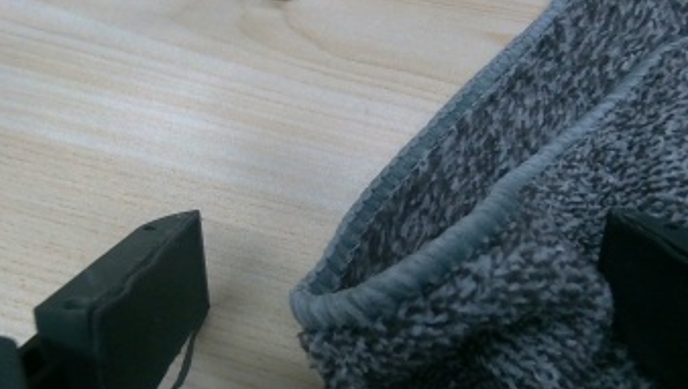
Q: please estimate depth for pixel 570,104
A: Roughly 10.3 centimetres from the viewpoint.
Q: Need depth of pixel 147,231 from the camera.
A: 7.9 centimetres from the camera.
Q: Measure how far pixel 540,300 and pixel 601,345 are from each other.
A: About 1.7 centimetres apart.
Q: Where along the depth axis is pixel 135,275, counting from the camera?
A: 6.6 centimetres or so.
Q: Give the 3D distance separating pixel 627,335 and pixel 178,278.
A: About 8.0 centimetres.
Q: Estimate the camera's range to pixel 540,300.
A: 7.1 centimetres.
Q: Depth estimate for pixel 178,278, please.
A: About 7.7 centimetres from the camera.
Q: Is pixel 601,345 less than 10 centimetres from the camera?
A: yes
